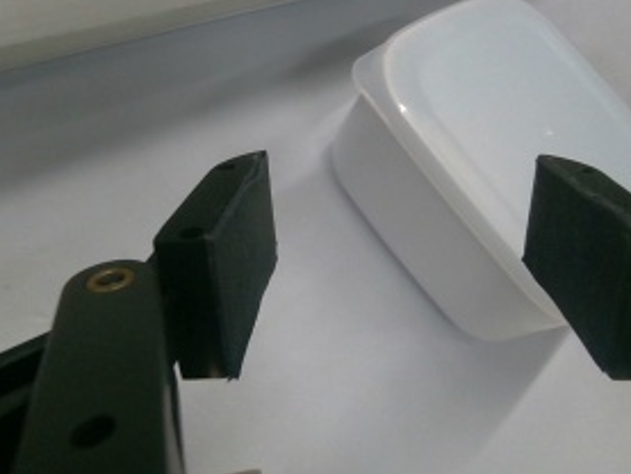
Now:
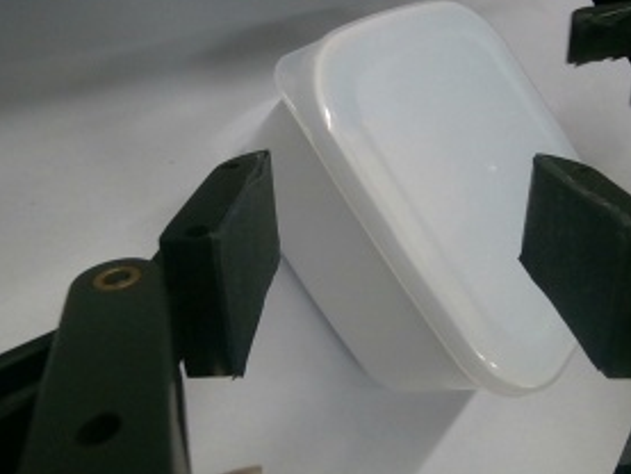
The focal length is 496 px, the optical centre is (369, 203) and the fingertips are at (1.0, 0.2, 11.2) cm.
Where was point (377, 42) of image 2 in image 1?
[435, 36]
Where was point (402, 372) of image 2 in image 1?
[486, 323]
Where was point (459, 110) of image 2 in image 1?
[515, 87]
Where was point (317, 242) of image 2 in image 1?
[401, 213]
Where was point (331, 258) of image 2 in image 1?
[414, 225]
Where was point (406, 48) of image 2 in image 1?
[461, 39]
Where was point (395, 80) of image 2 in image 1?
[454, 67]
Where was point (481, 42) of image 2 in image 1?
[533, 26]
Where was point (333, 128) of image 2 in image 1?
[406, 114]
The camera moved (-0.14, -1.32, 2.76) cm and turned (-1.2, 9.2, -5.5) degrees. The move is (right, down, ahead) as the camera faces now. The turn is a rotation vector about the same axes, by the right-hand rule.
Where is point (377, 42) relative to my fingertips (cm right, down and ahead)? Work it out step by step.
In image 1: (435, 36)
Lens distortion: small
Without the rotation = (435, 36) rotated by (1.2, -9.2, 5.5) degrees = (371, 30)
Disparity in y = 30 - 42 = -12 px
Pixels from centre = 30 - 203 = -173 px
Depth = (focal length × move down - pixels from centre × move ahead) / disparity = (496 × (-1.32) - (-173) × 2.76) / (-12) = (-654.72 - (-477.48)) / (-12) = -177.24 / (-12) = 14.8 cm
Right of the camera = (x - centre x) × depth / focal length = (377 - 369) × 14.8 / 496 = 0.2 cm
Down from the camera = (y - centre y) × depth / focal length = (42 - 203) × 14.8 / 496 = -4.8 cm
Offset = (right, down, depth) - fingertips = (0.2, -4.8, 14.8) - (1.0, 0.2, 11.2) = (-0.8, -5.0, 3.6) cm
Would the fingertips close on that exact spot? no
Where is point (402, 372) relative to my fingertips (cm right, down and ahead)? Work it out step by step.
In image 1: (486, 323)
Lens distortion: small
Without the rotation = (486, 323) rotated by (1.2, -9.2, 5.5) degrees = (393, 316)
Disparity in y = 316 - 372 = -56 px
Pixels from centre = 316 - 203 = 113 px
Depth = (focal length × move down - pixels from centre × move ahead) / disparity = (496 × (-1.32) - 113 × 2.76) / (-56) = (-654.72 - 311.88) / (-56) = -966.6 / (-56) = 17.3 cm
Right of the camera = (x - centre x) × depth / focal length = (402 - 369) × 17.3 / 496 = 1.2 cm
Down from the camera = (y - centre y) × depth / focal length = (372 - 203) × 17.3 / 496 = 5.9 cm
Offset = (right, down, depth) - fingertips = (1.2, 5.9, 17.3) - (1.0, 0.2, 11.2) = (0.2, 5.7, 6.1) cm
Would the fingertips close on that exact spot? no
